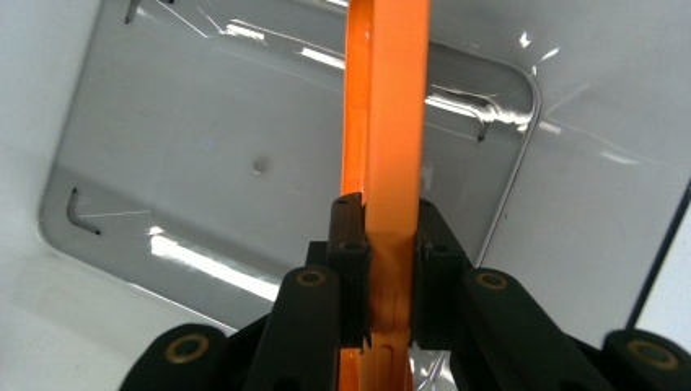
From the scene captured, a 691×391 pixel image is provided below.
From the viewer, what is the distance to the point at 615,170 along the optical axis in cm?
15.1

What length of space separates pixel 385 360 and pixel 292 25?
0.152 meters

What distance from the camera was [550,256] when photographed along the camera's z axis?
0.511 feet

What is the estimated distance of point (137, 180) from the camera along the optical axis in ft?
0.598

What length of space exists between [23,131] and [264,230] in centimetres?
14.8

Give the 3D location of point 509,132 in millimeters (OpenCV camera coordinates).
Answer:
(73, -28, 156)

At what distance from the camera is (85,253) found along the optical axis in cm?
18.8

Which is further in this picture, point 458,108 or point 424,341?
point 458,108

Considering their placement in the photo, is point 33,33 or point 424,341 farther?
point 33,33

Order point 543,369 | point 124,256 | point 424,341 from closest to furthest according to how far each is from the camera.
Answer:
point 543,369, point 424,341, point 124,256

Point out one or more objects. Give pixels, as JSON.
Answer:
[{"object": "clear box", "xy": [204, 163]}, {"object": "clear bin", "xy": [163, 163]}]

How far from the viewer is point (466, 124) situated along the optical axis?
15.8 centimetres

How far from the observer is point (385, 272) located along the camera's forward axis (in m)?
0.080

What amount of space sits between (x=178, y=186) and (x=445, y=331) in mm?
153

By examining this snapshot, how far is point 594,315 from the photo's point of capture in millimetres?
154

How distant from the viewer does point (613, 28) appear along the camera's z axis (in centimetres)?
14.8

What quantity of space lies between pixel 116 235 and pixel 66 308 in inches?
2.11

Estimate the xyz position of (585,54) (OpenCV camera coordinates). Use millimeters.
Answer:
(103, -61, 150)
